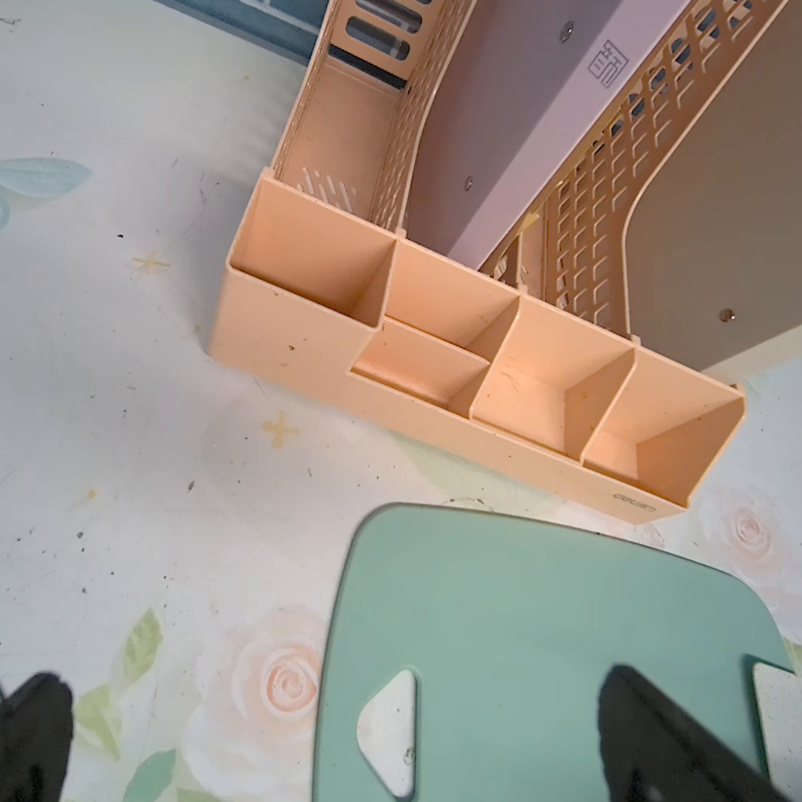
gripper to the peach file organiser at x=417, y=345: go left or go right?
Right

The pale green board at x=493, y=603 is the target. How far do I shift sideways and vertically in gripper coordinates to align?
Right: 9.9 centimeters, down: 18.6 centimeters

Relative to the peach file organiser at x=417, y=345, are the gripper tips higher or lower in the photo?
Lower

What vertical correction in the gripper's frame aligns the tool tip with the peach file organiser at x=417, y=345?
Down: 4.9 centimeters

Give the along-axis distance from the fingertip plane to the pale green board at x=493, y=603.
17.8 centimeters

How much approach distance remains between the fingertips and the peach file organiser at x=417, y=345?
23.5 centimeters

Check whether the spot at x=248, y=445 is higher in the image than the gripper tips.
Yes

